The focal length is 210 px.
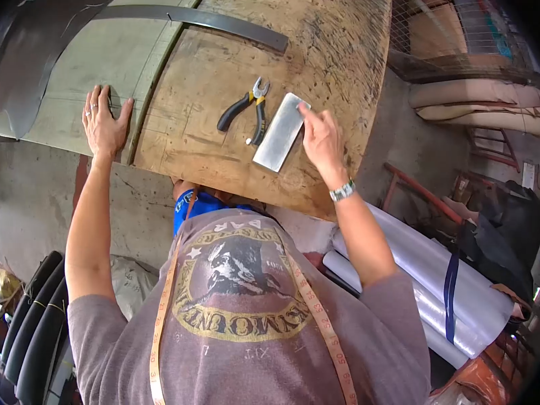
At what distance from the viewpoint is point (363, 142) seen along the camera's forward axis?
527 millimetres

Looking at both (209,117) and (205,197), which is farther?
(205,197)

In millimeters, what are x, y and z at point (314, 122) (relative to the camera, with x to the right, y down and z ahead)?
(92, -162, 392)

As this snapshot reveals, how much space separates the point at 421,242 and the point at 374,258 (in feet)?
2.651

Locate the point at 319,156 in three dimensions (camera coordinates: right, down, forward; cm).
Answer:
(9.6, -8.9, 39.0)

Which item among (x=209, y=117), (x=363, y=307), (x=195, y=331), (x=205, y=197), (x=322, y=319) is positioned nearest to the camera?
(x=195, y=331)

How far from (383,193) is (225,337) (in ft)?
5.993

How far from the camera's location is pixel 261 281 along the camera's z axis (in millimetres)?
241

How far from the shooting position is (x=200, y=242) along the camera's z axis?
1.131 feet

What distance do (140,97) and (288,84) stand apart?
334 mm

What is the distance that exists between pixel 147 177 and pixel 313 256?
51.85 inches

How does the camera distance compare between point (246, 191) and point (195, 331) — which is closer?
point (195, 331)

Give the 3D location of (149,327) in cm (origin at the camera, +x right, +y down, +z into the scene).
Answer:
(-14.7, 15.5, 19.1)

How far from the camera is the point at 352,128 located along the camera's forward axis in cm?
51.0

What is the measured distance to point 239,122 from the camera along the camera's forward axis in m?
0.435

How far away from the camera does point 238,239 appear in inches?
12.18

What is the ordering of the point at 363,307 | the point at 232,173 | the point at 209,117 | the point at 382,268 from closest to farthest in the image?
the point at 363,307
the point at 382,268
the point at 209,117
the point at 232,173

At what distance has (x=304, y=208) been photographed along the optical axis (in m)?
0.540

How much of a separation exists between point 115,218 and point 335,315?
4.735 ft

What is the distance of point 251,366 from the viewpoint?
0.136 m

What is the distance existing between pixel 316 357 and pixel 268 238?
227 millimetres

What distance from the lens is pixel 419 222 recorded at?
4.815 feet
